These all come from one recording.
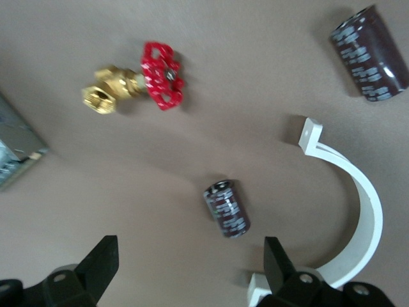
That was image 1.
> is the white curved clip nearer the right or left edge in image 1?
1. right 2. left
1. right
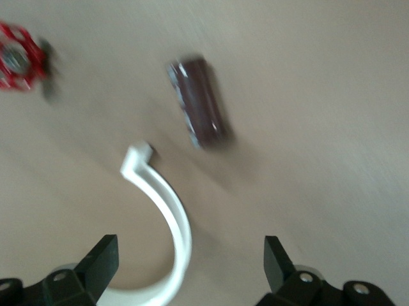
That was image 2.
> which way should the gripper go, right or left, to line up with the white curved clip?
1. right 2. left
2. left
